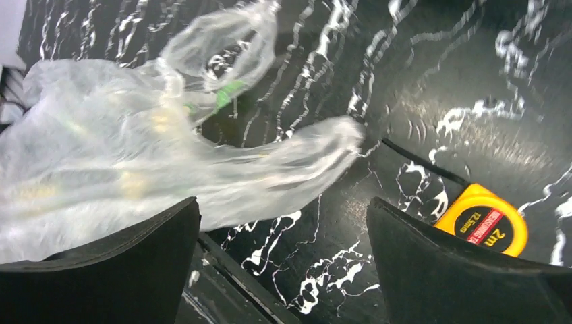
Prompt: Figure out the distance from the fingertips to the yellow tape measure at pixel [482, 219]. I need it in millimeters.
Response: roughly 180mm

